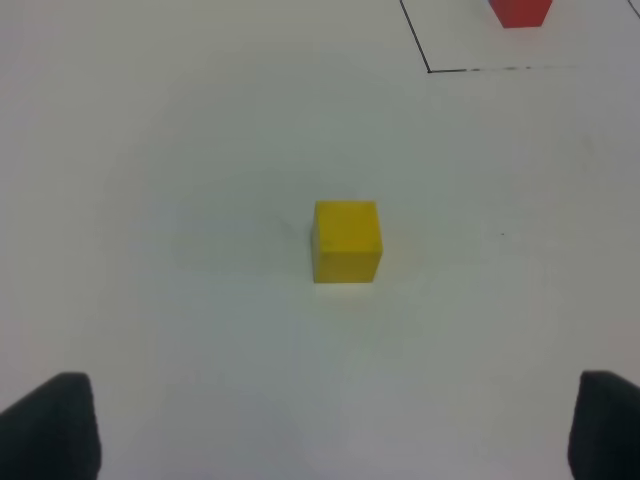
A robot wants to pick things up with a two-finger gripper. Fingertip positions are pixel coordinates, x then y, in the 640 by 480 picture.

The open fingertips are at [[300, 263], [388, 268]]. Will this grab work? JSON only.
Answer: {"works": true}

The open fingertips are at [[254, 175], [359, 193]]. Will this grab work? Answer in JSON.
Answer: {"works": false, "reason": "misses"}

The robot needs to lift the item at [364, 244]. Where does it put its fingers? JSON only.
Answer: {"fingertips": [[298, 252], [389, 253]]}

